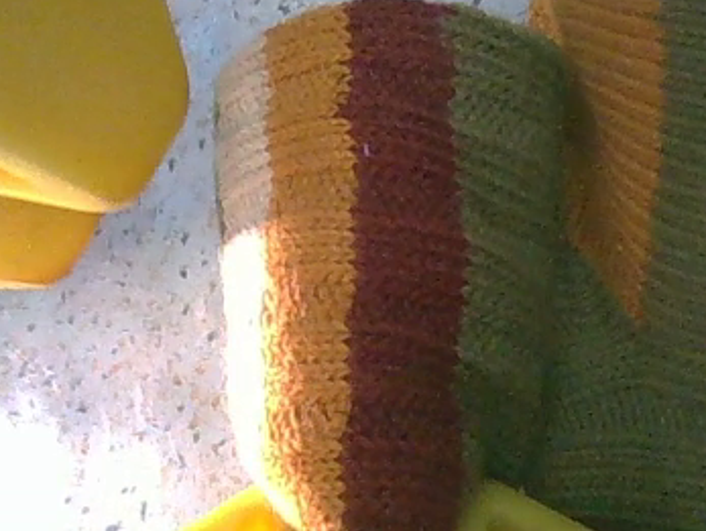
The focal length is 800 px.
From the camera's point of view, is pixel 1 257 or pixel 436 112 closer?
pixel 436 112

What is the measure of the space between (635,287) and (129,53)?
62mm

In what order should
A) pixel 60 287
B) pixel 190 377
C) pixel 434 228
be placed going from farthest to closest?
pixel 60 287 → pixel 190 377 → pixel 434 228

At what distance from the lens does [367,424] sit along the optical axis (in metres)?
0.074

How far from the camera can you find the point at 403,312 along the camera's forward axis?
7.7 cm

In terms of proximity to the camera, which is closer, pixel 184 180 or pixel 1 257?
pixel 1 257

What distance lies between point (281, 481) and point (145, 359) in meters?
0.101

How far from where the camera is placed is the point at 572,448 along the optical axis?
9.2 centimetres

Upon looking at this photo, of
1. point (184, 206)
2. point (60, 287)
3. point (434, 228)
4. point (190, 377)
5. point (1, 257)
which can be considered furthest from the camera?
point (60, 287)

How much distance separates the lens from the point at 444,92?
8.2 cm

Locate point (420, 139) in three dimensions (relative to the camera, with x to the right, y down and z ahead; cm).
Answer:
(0.7, -1.3, 8.0)

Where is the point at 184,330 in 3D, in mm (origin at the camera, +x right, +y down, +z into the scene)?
(-34, 13, 163)

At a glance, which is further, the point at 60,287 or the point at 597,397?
the point at 60,287

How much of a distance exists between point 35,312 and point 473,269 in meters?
0.161

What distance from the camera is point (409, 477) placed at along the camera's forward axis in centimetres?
7.2

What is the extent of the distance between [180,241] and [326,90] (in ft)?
0.327

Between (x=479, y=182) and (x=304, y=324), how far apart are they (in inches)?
0.90

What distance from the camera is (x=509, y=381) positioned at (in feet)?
0.266

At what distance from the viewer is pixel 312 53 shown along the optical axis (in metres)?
0.084

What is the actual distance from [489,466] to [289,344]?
0.025 metres

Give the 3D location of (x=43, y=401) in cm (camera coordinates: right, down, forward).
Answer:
(-7.3, 3.2, 19.3)

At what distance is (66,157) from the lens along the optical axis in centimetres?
6.6

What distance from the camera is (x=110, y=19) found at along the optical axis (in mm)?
66
